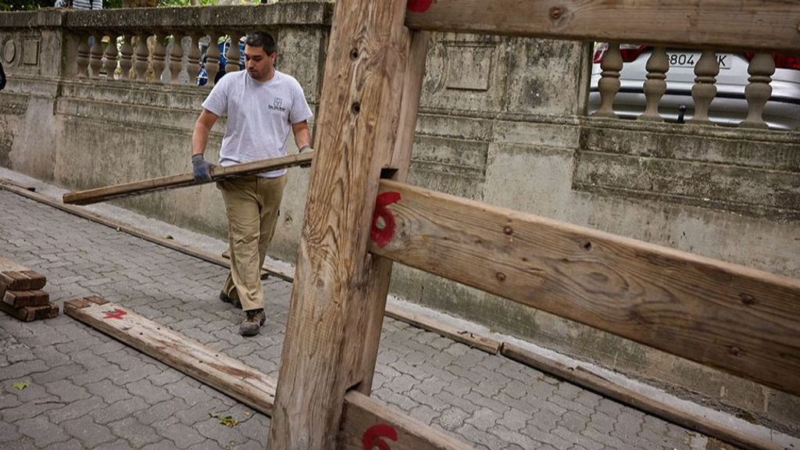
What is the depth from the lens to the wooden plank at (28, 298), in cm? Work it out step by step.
Opposite edges: (1, 299), (49, 299)
True size across the line of sight ≈ 32.7 cm
Size in pixels = 49 − 1 = 48 px
Focal length ≈ 600 px
Distance = focal length × true size / size in pixels = 600 × 32.7 / 48 = 408.8 cm
